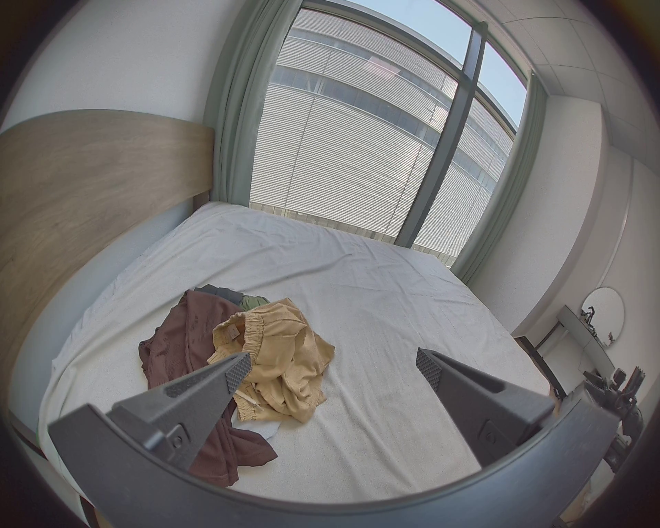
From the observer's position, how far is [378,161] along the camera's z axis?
48.00 inches

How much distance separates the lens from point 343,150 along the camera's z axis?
114.2 cm

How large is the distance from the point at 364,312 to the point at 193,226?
841 millimetres

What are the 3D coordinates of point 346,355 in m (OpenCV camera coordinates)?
(0.046, 0.244, 0.447)

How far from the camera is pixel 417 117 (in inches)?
41.95

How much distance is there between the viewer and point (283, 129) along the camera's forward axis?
3.303ft

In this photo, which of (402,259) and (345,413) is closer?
(345,413)

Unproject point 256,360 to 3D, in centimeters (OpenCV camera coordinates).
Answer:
(-11.5, 15.2, 24.7)

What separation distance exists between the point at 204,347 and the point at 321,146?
1.294 metres

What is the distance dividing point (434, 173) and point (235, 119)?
1497 millimetres

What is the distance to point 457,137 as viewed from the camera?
1.052 metres

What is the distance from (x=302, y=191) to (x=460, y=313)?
128.5cm

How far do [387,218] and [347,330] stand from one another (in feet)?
4.010

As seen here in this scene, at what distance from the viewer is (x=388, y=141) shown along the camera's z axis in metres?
1.148

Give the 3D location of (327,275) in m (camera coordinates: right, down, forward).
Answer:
(-0.011, 0.044, 0.736)

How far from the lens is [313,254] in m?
0.854

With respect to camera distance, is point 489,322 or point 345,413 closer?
point 345,413

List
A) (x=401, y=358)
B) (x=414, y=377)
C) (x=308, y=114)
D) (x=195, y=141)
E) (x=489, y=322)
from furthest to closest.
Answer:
1. (x=308, y=114)
2. (x=489, y=322)
3. (x=195, y=141)
4. (x=401, y=358)
5. (x=414, y=377)

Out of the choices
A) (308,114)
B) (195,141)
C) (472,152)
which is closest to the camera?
(195,141)

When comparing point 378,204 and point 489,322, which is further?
point 378,204

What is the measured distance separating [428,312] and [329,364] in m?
0.552

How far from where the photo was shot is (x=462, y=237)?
1.594m

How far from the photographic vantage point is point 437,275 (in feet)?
3.908
